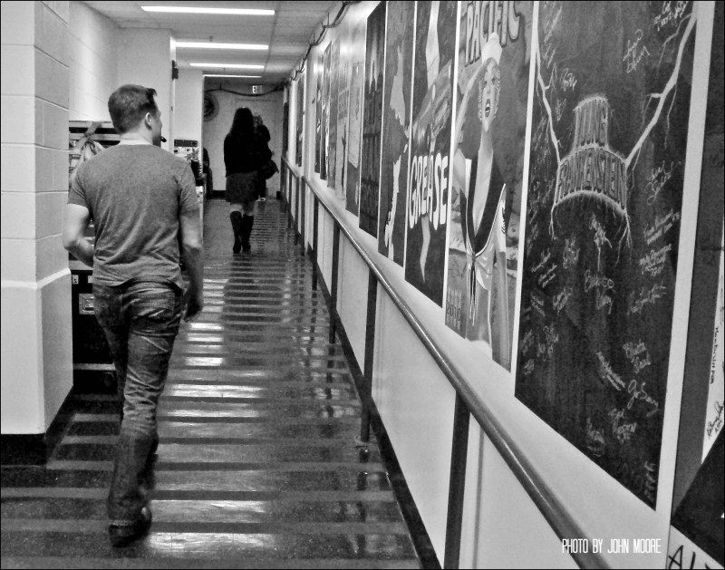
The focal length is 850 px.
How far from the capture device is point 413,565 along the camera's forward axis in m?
2.52

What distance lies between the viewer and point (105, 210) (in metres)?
2.48

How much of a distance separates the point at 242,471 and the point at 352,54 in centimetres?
289

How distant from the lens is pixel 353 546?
8.46 feet

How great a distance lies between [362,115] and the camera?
450 centimetres

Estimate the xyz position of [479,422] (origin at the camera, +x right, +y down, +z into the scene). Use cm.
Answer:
(24, 28, 174)

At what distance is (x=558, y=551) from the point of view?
54.8 inches

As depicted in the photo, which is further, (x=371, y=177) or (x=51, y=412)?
(x=371, y=177)

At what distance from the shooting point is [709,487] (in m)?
1.02

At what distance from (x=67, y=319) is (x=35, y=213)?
830 mm

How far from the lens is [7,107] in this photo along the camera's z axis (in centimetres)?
144

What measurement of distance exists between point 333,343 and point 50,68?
112 inches

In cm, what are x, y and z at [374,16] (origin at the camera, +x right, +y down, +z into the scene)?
(6, -130, 413)

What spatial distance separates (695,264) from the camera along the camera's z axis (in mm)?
1061

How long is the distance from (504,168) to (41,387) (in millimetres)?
1871

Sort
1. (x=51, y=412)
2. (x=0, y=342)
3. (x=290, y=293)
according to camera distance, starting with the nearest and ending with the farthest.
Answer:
(x=0, y=342) < (x=51, y=412) < (x=290, y=293)

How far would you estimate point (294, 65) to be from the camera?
46.1 ft

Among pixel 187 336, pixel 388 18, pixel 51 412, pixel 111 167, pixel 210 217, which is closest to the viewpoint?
pixel 111 167

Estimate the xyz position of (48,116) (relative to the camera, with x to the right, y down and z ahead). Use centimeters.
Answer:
(-106, -57, 288)

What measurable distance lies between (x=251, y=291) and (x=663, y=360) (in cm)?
607

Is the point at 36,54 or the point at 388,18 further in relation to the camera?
the point at 388,18

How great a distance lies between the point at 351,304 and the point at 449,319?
256cm

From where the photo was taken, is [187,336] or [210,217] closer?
[187,336]
